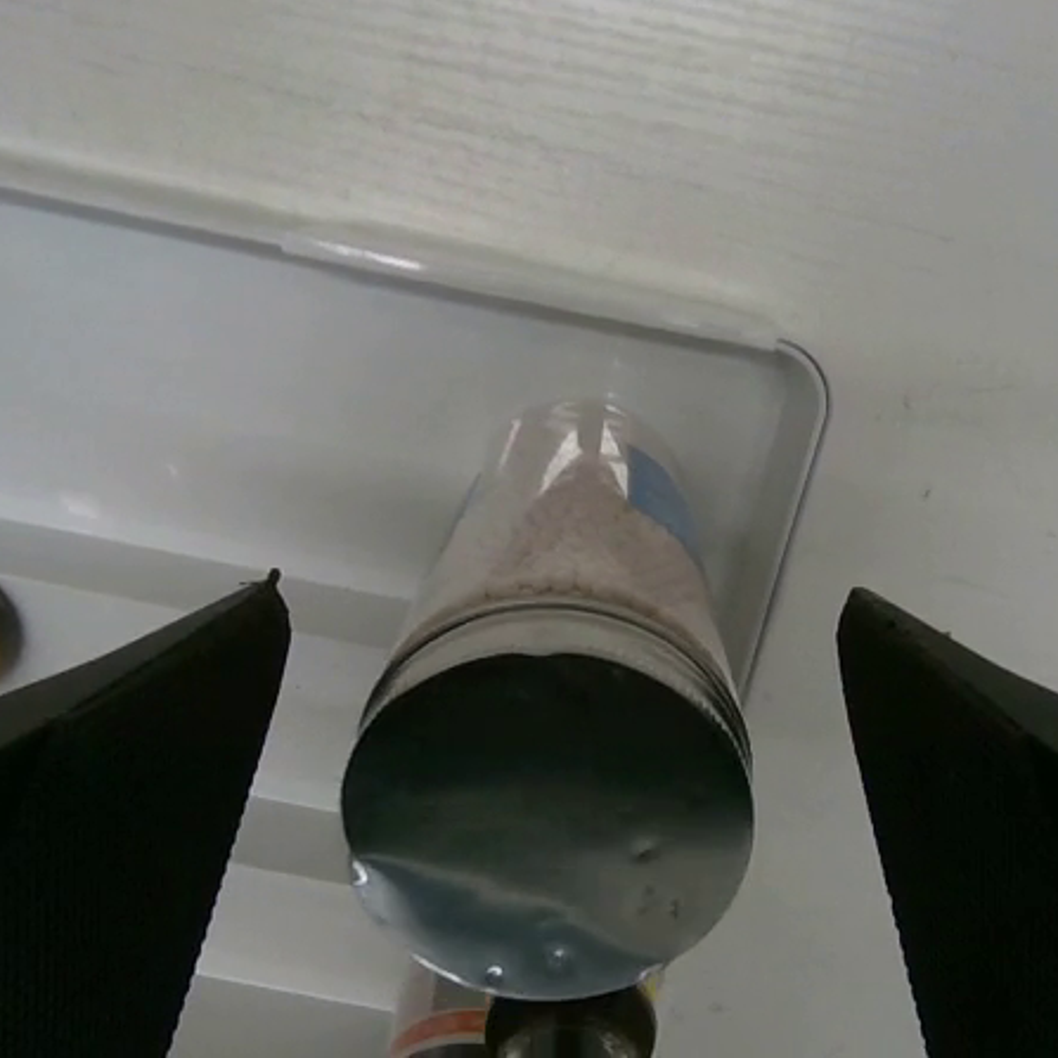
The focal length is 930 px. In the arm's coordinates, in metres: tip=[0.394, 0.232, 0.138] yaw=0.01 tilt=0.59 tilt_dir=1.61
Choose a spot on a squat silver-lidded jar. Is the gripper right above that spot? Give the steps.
Squat silver-lidded jar: pixel (547, 779)
Spot straight below the gripper: (560, 607)
Gap right in the picture ≈ 0.001 m
Gap up in the picture ≈ -0.010 m
Picture right, in the arm's axes = (cos(yaw), sin(yaw)) = (cos(0.01), sin(0.01)) = (1.000, 0.010)
Picture up, in the arm's axes = (-sin(yaw), cos(yaw)) = (-0.010, 1.000)
Move = gap right × picture right + gap up × picture up = 0.001 × (1.000, 0.010) + (-0.010) × (-0.010, 1.000) = (0.001, -0.010) m
Target = tip + move = (0.394, 0.232) + (0.001, -0.010) = (0.395, 0.222) m
Distance to move = √(0.001² + (-0.010)²) = 0.010 m
Lined up (within 0.02 m)? 0.010 < 0.02, so yes
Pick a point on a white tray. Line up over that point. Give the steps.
White tray: pixel (128, 408)
Spot straight below the gripper: (560, 607)
Gap right in the picture ≈ -0.128 m
Gap up in the picture ≈ 0.008 m
Picture right, in the arm's axes = (cos(yaw), sin(yaw)) = (cos(0.01), sin(0.01)) = (1.000, 0.010)
Picture up, in the arm's axes = (-sin(yaw), cos(yaw)) = (-0.010, 1.000)
Move = gap right × picture right + gap up × picture up = -0.128 × (1.000, 0.010) + 0.008 × (-0.010, 1.000) = (-0.128, 0.007) m
Target = tip + move = (0.394, 0.232) + (-0.128, 0.007) = (0.266, 0.239) m
Distance to move = √((-0.128)² + 0.007²) = 0.128 m
Lined up before moving (within 0.02 m)? 0.128 ≥ 0.02, so no
